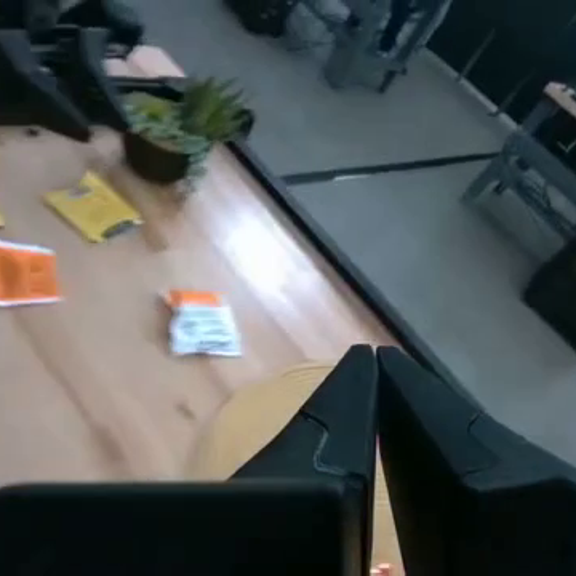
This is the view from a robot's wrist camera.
Question: which one is more distant the white-and-orange sachet or the plant
(a) the plant (b) the white-and-orange sachet
Answer: a

Question: Any idea how wide the white-and-orange sachet is?
(a) 2.2cm (b) 6.5cm (c) 3.8cm
Answer: b

Question: What's the 3D distance the white-and-orange sachet at (205, 325) to the plant at (181, 119)?
(a) 6.9cm (b) 15.6cm (c) 10.4cm (d) 23.5cm
Answer: d

